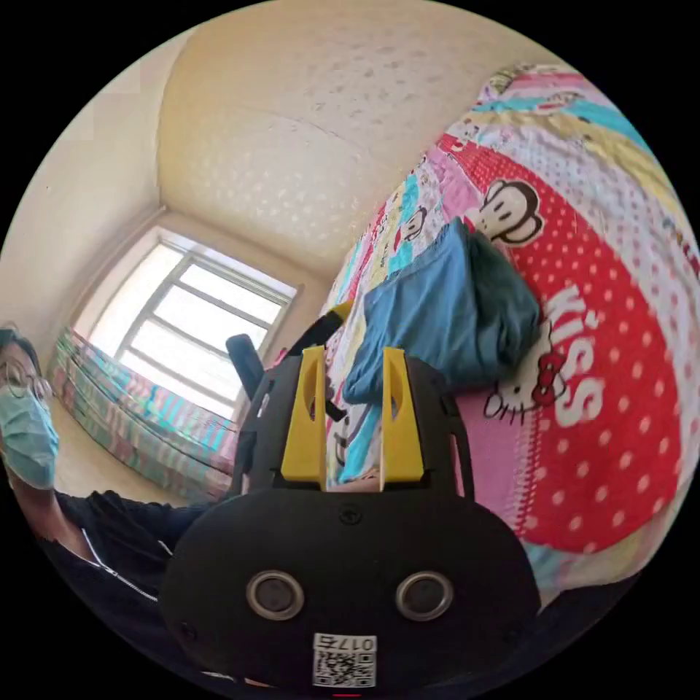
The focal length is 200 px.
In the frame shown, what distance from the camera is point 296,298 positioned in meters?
1.750

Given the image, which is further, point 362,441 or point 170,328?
point 170,328

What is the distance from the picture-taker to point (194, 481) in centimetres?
89.5

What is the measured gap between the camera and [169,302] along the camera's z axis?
1.391 m

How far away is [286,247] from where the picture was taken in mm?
1694

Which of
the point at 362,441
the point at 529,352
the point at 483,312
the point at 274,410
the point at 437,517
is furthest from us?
the point at 362,441

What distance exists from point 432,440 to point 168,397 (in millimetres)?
1574

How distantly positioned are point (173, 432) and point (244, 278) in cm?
148.5

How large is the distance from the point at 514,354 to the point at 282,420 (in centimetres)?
14.9

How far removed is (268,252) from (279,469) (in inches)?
85.03

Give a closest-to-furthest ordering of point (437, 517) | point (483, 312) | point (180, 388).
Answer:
1. point (437, 517)
2. point (483, 312)
3. point (180, 388)

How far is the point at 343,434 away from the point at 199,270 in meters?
2.212

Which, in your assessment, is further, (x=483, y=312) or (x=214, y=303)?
(x=214, y=303)

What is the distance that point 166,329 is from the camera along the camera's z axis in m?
1.315

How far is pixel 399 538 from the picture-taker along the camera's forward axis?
38 mm

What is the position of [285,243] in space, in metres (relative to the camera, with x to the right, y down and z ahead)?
(-0.595, -1.045, 1.658)

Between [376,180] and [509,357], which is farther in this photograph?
[376,180]

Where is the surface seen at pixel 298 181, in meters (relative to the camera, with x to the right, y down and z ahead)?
(-0.372, -1.267, 1.120)

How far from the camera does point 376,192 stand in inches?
43.50

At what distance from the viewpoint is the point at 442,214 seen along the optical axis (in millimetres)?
367

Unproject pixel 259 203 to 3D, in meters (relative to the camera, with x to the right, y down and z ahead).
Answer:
(-0.749, -1.281, 1.315)

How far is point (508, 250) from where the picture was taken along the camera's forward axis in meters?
0.169

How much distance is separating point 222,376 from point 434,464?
5.774 ft
